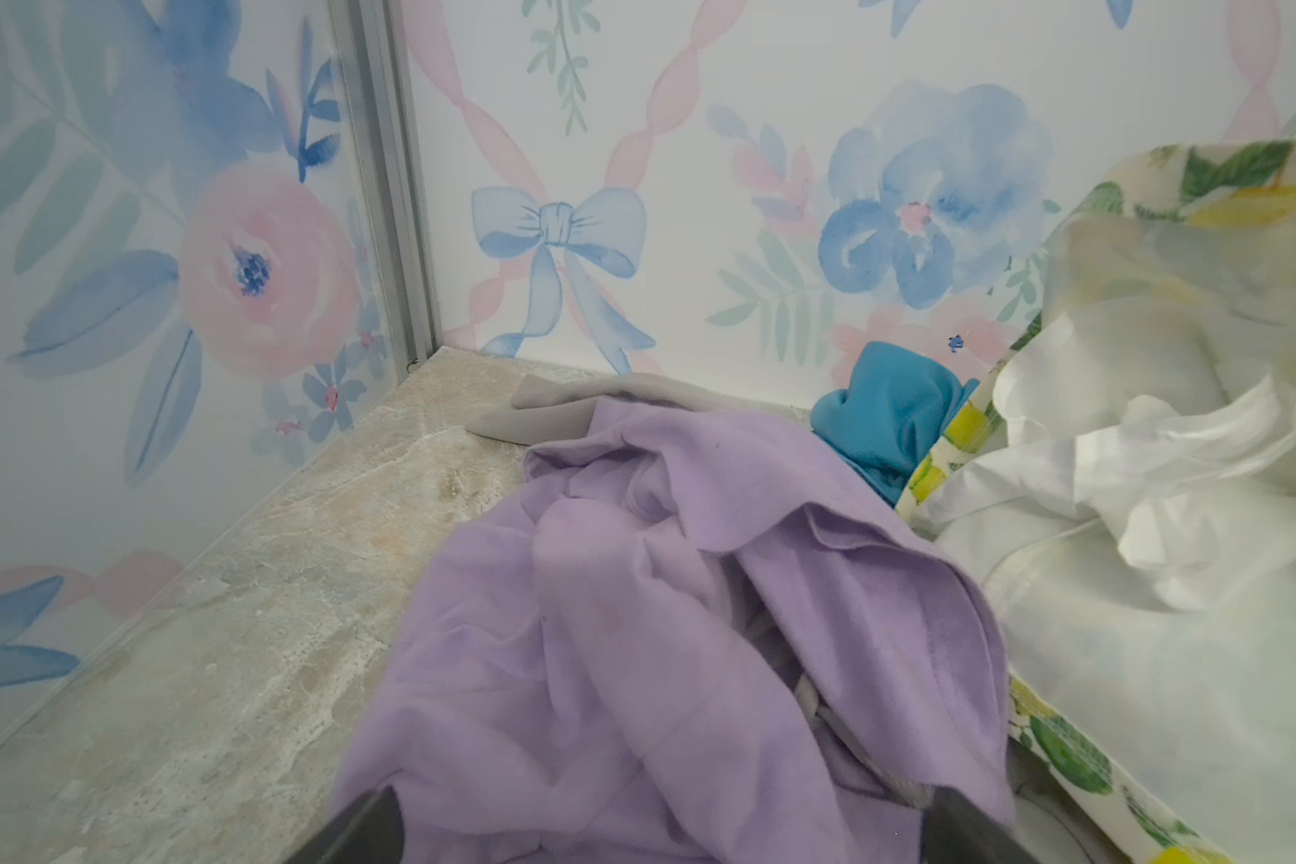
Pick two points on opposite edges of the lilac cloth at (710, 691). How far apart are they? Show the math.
Physical size ≈ 21.8 cm
Edges: (379, 691), (1006, 691)
Apparent size = 1006 − 379 = 627 px
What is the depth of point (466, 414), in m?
0.39
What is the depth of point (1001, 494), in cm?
19.8
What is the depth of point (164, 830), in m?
0.18
